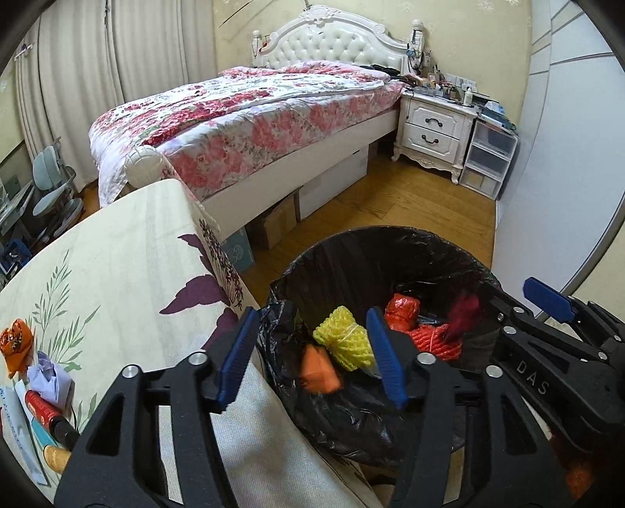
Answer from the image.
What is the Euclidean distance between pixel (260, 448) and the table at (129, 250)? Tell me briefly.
Around 203 mm, point to point.

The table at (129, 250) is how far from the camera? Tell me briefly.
183 mm or so.

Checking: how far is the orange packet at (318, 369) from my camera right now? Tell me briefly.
Roughly 193 mm from the viewpoint.

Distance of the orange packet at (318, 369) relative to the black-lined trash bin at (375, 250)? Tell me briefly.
The distance is about 173 mm.

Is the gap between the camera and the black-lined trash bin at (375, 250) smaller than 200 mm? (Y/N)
N

